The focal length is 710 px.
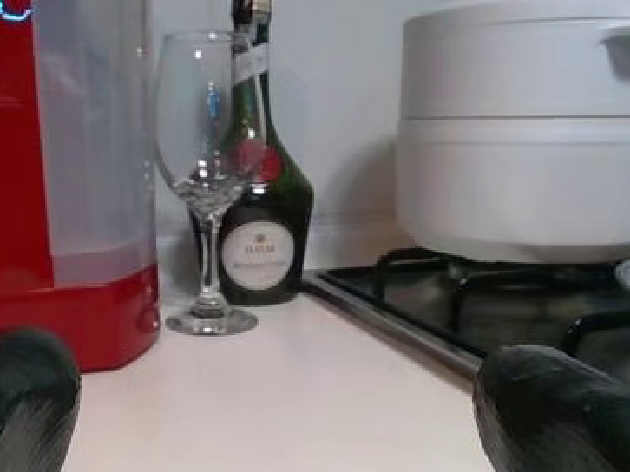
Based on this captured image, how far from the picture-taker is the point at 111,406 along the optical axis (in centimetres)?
34.4

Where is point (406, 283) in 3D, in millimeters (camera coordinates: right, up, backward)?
(68, -37, -550)

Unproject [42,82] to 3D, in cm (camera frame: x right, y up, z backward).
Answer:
(-14.2, 8.0, -36.0)

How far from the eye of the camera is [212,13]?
61.2 centimetres

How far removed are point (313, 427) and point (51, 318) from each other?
0.160 m

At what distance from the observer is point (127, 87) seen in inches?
16.04

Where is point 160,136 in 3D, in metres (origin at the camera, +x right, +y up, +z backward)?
(-0.106, 0.068, -0.481)

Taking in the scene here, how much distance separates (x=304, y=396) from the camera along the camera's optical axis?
0.363 metres

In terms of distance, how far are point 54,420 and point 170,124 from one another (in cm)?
41.5

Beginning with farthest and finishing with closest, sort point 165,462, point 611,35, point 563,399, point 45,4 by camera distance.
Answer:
1. point 611,35
2. point 45,4
3. point 165,462
4. point 563,399

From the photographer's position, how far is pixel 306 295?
0.578 meters

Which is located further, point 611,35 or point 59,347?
point 611,35

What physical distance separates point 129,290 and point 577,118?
295 mm

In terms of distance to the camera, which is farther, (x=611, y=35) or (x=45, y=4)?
(x=611, y=35)

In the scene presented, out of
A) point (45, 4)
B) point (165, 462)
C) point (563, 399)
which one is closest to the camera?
point (563, 399)

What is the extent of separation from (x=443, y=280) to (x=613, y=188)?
130 mm

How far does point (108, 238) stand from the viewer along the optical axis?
392mm

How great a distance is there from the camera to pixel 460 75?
48.9cm

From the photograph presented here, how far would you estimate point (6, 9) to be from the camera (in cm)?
34.5

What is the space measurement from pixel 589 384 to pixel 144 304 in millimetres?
364

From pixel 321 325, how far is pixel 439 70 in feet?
0.624

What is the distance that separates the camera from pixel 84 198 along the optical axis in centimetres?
38.0
